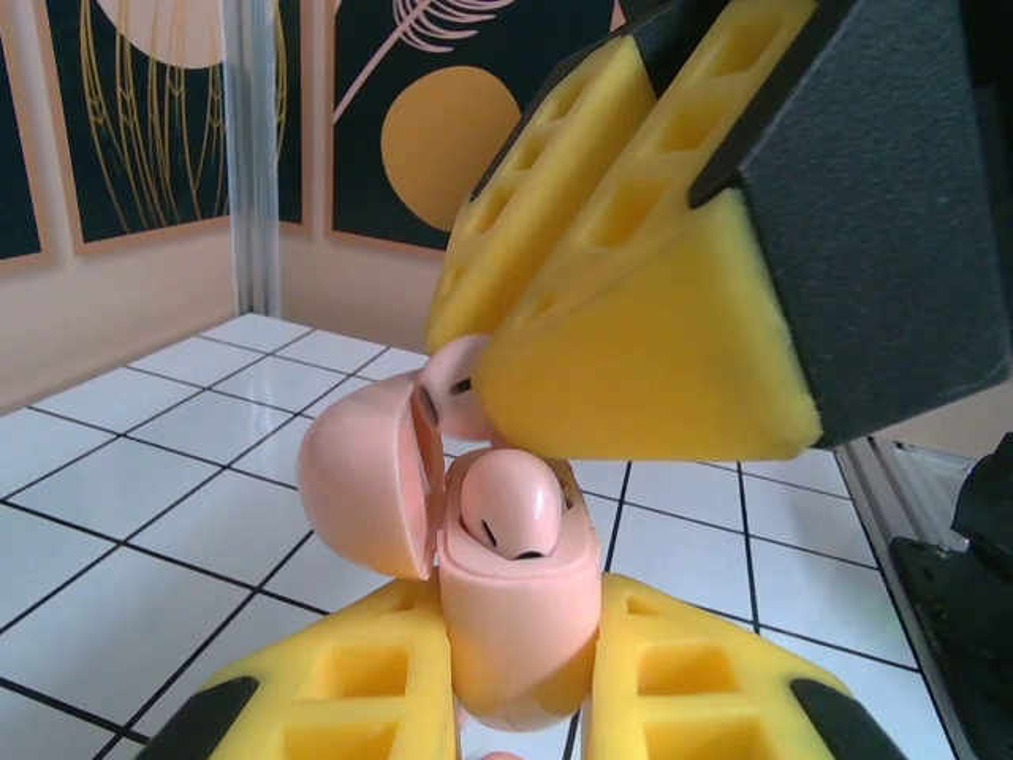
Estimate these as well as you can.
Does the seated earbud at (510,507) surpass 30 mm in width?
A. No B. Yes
A.
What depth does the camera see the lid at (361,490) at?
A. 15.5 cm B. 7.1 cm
B.
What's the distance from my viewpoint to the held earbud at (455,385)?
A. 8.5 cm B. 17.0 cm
A.
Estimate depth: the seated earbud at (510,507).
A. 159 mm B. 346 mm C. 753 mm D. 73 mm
D.
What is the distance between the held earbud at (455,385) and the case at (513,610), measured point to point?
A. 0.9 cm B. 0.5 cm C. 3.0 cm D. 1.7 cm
C.
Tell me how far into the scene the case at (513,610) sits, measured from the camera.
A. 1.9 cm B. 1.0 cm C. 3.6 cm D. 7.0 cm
D.
